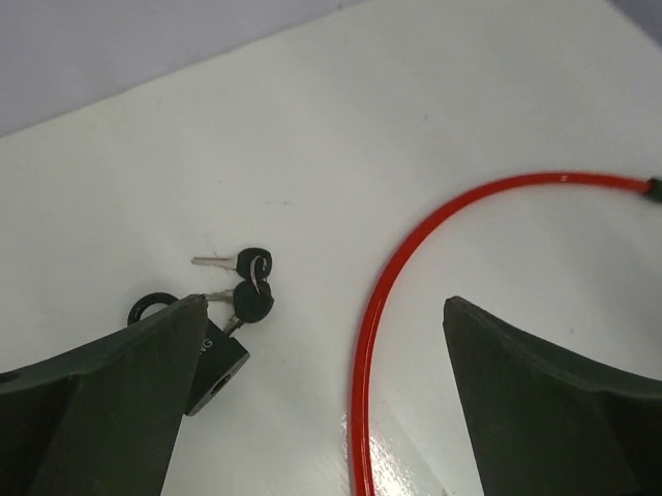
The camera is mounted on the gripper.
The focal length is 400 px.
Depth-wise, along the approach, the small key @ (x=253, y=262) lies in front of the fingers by 11.6 cm.
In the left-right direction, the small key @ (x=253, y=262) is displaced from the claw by 5.8 cm left.
